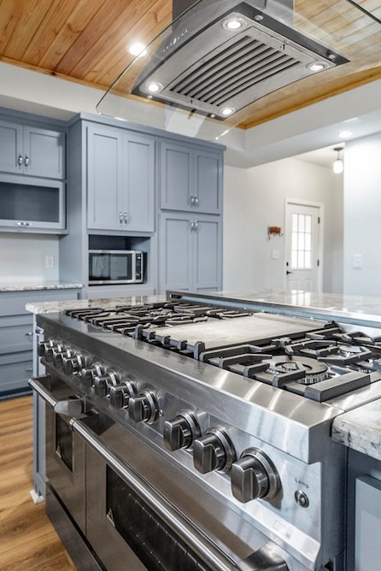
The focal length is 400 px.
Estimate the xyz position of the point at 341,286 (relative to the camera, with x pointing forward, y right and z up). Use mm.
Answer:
(6488, 2346, -9)

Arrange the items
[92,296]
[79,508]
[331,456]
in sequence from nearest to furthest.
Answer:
1. [331,456]
2. [79,508]
3. [92,296]

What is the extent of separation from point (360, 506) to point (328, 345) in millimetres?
528

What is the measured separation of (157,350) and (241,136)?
3976mm

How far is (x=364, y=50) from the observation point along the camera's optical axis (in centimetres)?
131

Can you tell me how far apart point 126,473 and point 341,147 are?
5.07 m

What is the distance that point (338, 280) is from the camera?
6.57 metres

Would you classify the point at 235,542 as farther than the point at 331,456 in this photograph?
Yes

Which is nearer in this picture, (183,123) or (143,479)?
(143,479)

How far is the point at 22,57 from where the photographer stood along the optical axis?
9.87ft

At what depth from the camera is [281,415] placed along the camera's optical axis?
629mm

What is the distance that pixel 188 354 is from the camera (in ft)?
3.31

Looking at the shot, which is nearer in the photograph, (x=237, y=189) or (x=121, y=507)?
(x=121, y=507)

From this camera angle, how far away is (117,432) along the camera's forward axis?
112cm

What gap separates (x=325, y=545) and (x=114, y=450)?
647 mm

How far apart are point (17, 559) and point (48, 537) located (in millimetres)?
145

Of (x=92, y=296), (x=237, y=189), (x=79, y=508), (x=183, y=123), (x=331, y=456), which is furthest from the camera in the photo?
(x=237, y=189)

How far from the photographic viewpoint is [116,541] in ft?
3.76

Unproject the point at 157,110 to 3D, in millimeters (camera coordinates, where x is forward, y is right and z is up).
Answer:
(1669, -142, 741)

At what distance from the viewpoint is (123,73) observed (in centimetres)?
144

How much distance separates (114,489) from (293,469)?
718 millimetres

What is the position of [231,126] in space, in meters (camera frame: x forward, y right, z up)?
(1.93, 0.20, 0.77)

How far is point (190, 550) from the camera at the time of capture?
0.90m
